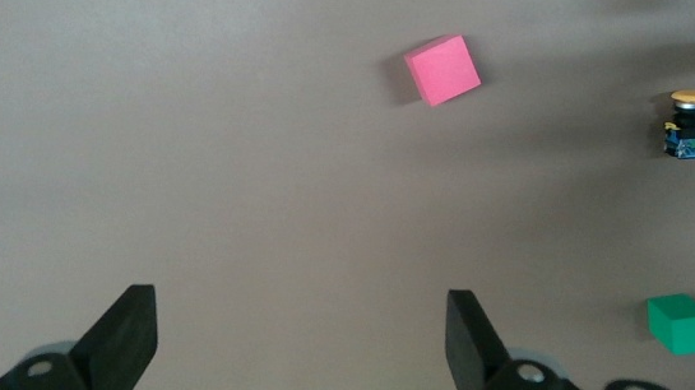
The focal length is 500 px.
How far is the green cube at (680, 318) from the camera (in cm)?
61.0
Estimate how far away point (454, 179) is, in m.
0.62
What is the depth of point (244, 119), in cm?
61.2
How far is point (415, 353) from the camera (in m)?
0.67
